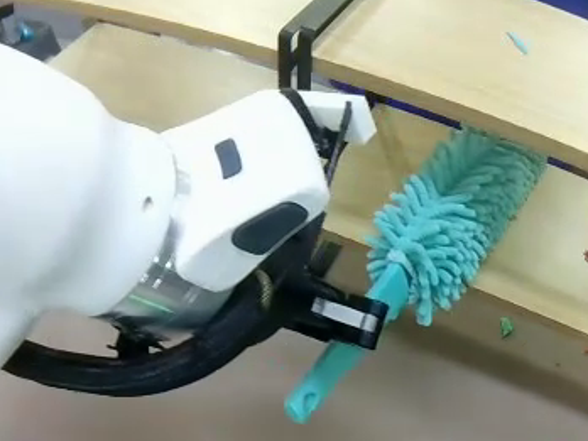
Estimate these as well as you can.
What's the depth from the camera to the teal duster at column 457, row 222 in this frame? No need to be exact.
18 inches

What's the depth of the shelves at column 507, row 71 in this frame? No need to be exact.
17 inches

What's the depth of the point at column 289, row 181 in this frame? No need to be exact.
10 inches

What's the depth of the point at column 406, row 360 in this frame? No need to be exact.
26 inches

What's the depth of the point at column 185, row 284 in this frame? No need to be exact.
10 inches

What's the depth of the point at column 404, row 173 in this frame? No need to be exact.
24 inches

